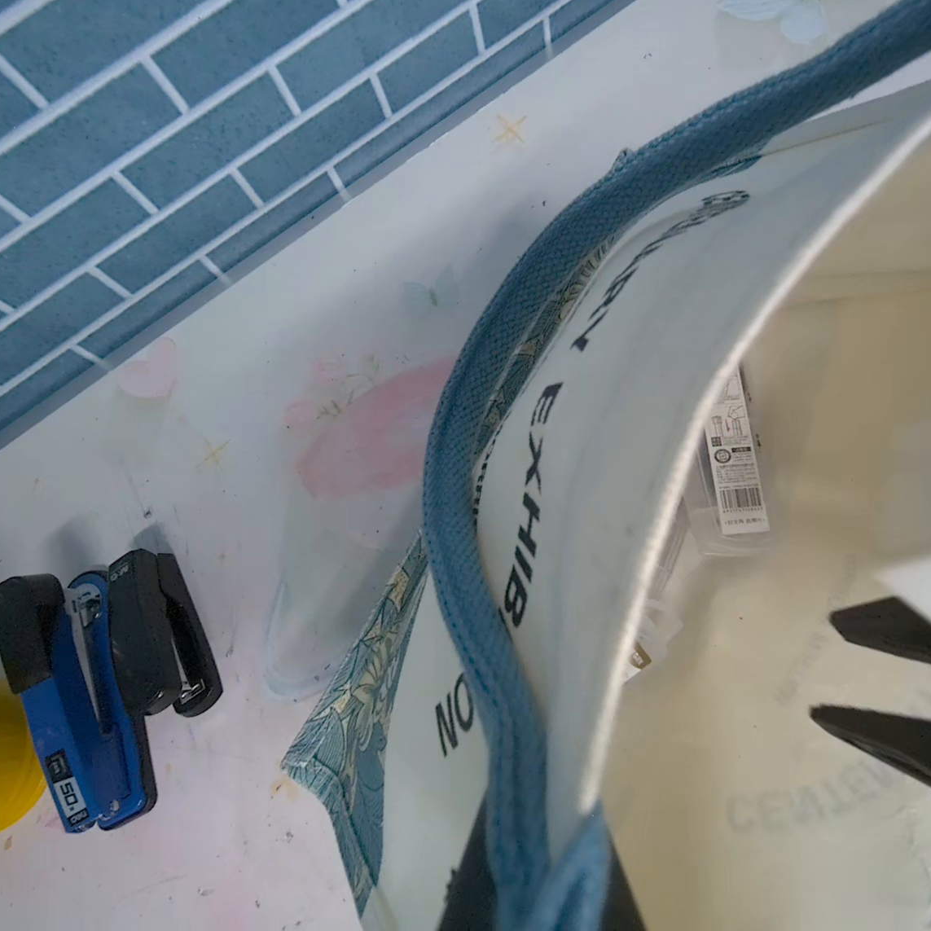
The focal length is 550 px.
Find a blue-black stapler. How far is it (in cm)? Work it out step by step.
Location: (107, 654)
Edge pixels: (77, 576), (156, 796)
Span in pixels = √((156 − 77)² + (796 − 576)²) = 234 px
Real span ≈ 15.1 cm
Distance = focal length × real span ÷ span in pixels = 550 × 15.1 ÷ 234 = 35.5 cm
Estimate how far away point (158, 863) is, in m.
0.333
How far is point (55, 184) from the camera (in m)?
0.360
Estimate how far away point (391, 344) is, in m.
0.406
